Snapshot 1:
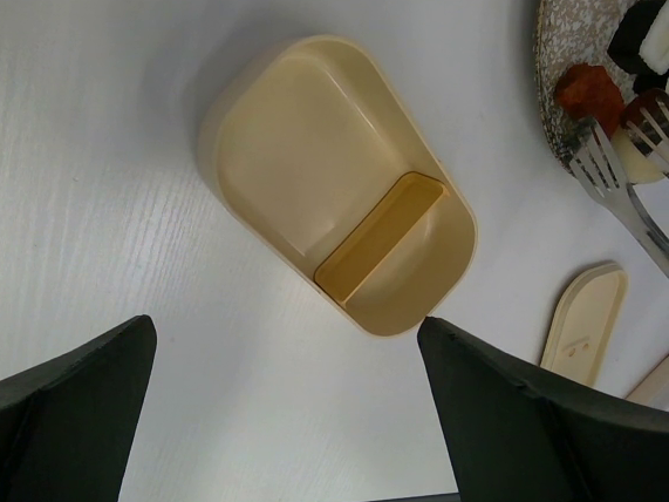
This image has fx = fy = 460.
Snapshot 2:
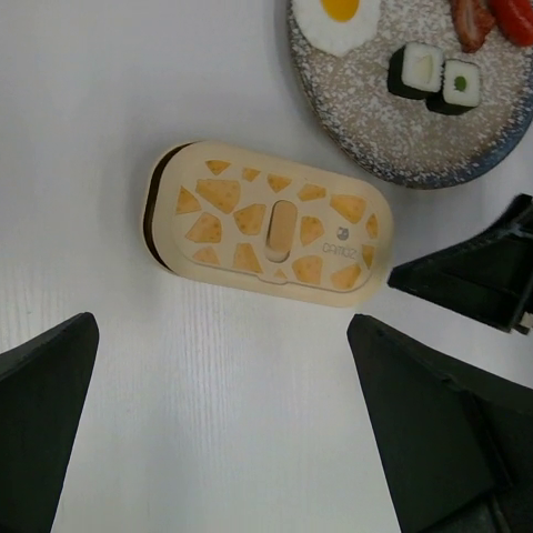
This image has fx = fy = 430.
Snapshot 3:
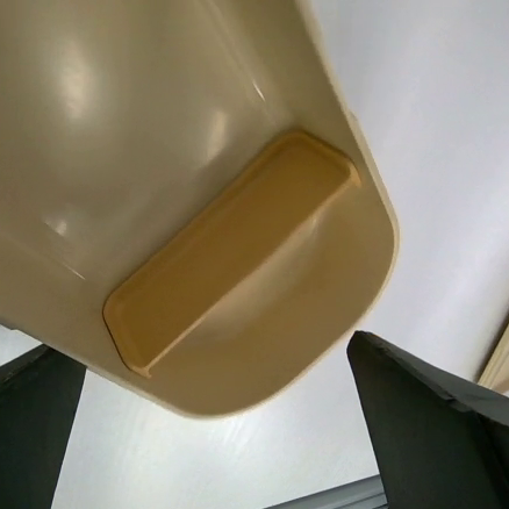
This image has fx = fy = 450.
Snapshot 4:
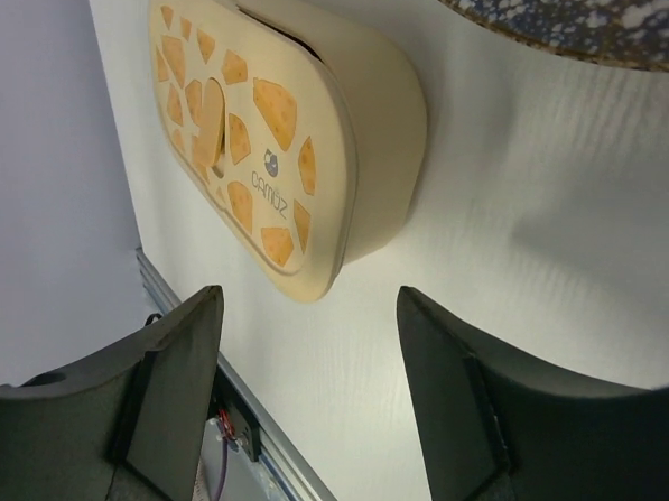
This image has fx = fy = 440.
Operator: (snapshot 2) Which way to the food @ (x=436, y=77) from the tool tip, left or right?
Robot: Right
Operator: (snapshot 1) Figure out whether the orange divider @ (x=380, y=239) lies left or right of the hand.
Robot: Right
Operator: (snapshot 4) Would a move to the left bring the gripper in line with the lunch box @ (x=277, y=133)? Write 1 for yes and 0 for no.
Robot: 1
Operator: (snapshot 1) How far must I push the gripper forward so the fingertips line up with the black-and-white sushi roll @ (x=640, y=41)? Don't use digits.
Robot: Twenty-three centimetres
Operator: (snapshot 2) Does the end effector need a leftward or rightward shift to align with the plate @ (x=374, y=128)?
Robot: Right
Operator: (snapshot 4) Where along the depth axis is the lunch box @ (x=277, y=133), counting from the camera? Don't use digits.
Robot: Sixteen centimetres
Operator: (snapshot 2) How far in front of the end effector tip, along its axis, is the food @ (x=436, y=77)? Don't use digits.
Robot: Thirty centimetres
